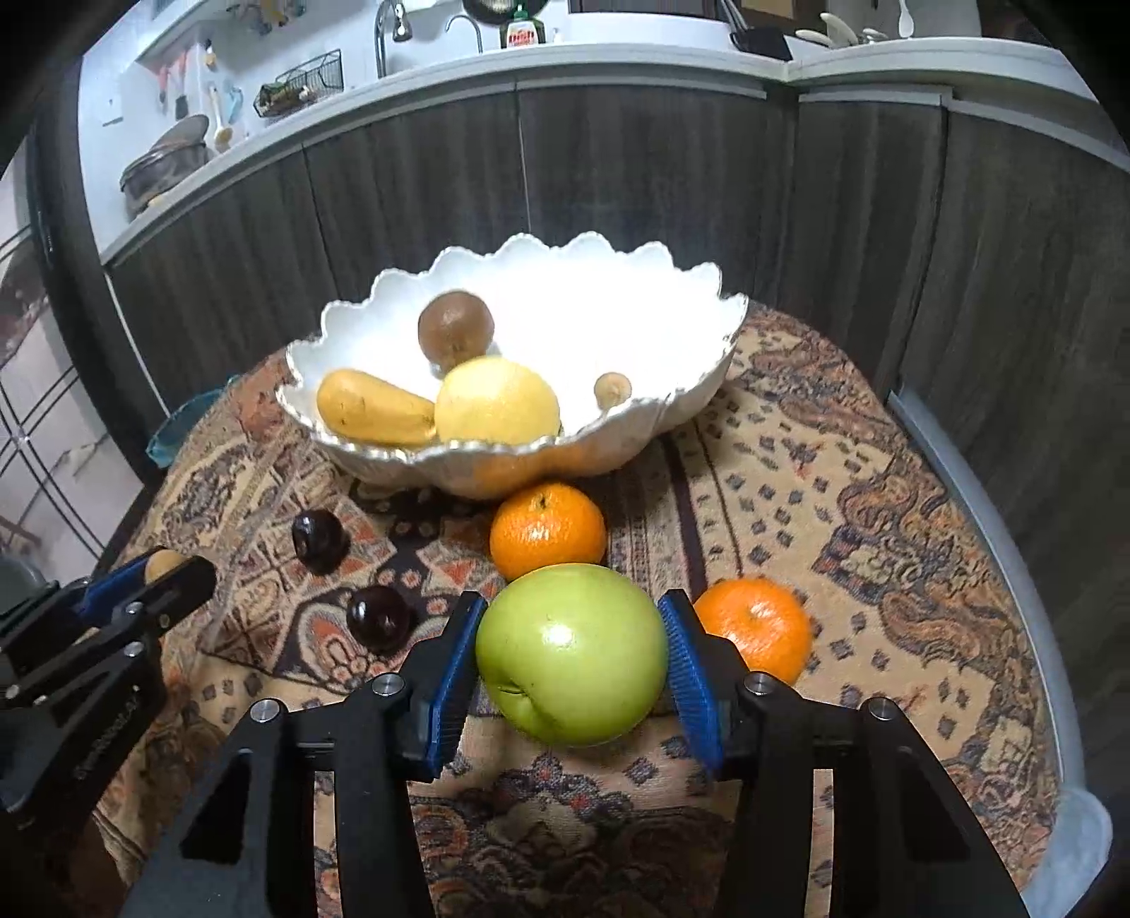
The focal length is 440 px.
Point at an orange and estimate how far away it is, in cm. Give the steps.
Location: (548, 530)
Edge pixels: (488, 540), (603, 517)
Size in pixels = √((603 − 488)² + (540 − 517)²) = 117 px
True size ≈ 4.6 cm
Distance = focal length × true size ÷ size in pixels = 440 × 4.6 ÷ 117 = 17.3 cm
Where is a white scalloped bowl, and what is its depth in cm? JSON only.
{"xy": [636, 417], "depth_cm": 15.6}
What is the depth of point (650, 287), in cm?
30.0
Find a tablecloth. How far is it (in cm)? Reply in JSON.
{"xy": [848, 509], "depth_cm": 18.9}
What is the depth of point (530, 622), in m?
0.092
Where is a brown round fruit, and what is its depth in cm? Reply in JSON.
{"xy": [454, 327], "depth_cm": 26.6}
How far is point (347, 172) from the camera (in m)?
0.541
